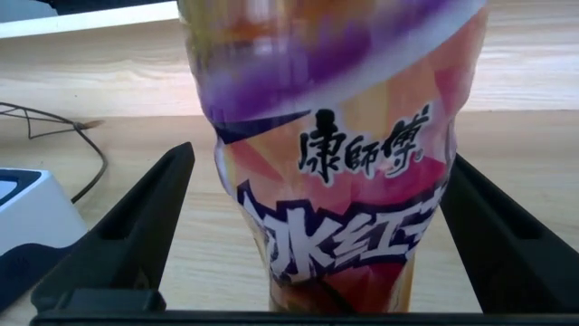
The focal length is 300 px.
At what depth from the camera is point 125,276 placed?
0.231 ft

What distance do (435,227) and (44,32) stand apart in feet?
1.77

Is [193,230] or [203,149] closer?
[193,230]

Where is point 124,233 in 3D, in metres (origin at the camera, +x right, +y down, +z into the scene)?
(-0.045, 0.019, 0.081)

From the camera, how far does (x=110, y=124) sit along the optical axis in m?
0.55

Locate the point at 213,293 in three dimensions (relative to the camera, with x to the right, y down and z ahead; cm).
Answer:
(-5.2, 9.1, 20.5)

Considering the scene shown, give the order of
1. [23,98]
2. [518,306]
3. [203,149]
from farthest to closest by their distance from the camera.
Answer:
[23,98] → [203,149] → [518,306]

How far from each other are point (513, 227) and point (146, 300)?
0.09m

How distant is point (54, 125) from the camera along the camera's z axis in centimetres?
57.3

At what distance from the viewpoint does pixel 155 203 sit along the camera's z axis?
8.9cm

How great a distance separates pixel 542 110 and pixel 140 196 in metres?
0.49

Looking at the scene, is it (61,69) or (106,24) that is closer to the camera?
(106,24)

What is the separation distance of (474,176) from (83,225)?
0.982 feet

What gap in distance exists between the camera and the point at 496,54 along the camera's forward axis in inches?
14.70

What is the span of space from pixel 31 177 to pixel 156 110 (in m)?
0.35

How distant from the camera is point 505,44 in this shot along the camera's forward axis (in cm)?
36.6

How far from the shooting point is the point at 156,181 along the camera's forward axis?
98 millimetres

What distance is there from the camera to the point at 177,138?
45.2 cm

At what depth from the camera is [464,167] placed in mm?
100

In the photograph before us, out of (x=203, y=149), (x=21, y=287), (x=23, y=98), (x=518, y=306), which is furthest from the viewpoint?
(x=23, y=98)

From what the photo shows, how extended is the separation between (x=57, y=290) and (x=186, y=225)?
21.4 centimetres

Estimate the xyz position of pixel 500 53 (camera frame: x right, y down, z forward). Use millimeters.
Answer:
(270, -139, 372)
